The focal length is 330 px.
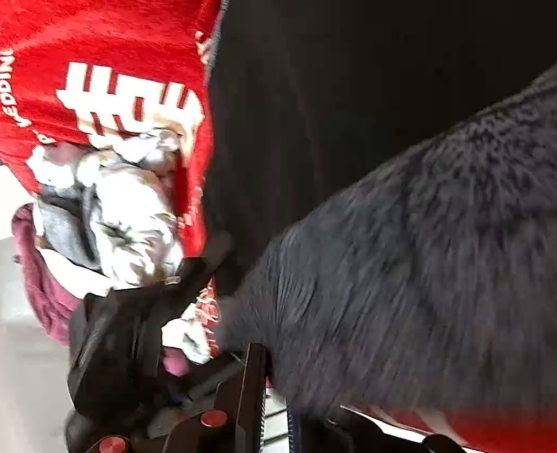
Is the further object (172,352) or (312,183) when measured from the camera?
(172,352)

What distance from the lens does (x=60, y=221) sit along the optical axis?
0.610 metres

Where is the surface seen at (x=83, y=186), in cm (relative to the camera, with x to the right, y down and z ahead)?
(-42.0, -9.9, 62.4)

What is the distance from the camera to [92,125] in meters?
0.554

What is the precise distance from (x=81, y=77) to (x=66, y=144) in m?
0.222

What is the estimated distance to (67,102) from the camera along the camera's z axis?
49.8 cm

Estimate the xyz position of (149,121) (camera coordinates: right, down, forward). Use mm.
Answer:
(-237, -202, 565)

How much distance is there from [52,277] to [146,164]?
38.0 cm

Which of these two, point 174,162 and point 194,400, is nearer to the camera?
point 194,400

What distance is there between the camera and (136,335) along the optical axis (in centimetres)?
13.8

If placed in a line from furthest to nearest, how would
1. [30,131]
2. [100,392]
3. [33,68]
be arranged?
1. [30,131]
2. [33,68]
3. [100,392]

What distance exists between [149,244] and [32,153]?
409 mm

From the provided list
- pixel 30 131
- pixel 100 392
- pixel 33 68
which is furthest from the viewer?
pixel 30 131

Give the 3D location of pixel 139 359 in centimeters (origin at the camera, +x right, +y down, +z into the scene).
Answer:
(-6.8, 6.3, 14.1)

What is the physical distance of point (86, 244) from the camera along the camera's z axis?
607mm

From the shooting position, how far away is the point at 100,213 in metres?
0.591

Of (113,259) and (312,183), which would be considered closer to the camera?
(312,183)

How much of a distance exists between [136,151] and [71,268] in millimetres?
299

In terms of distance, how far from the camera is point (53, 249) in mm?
633

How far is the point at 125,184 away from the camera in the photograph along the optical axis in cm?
59.3

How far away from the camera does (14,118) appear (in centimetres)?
50.8

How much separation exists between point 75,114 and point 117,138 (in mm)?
106

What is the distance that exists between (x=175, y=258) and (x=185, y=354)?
0.216 m
